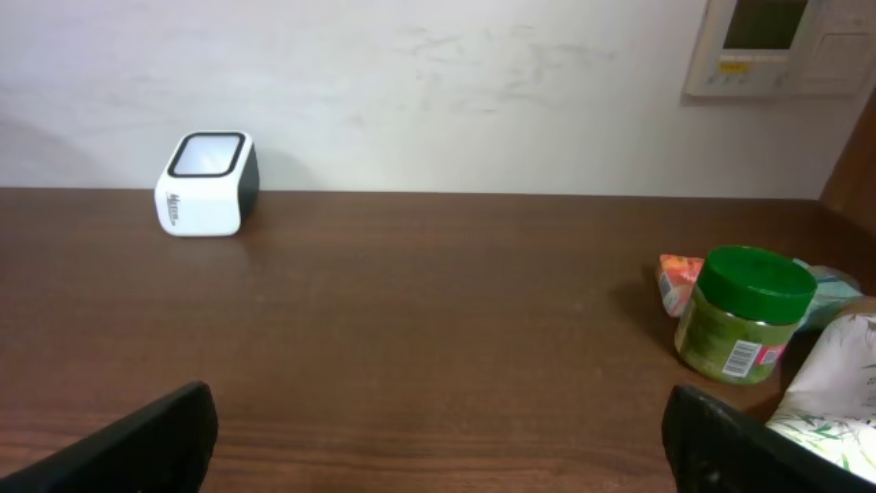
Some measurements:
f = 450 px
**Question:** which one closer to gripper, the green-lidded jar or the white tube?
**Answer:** the green-lidded jar

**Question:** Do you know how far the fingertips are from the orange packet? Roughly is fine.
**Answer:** 15 inches

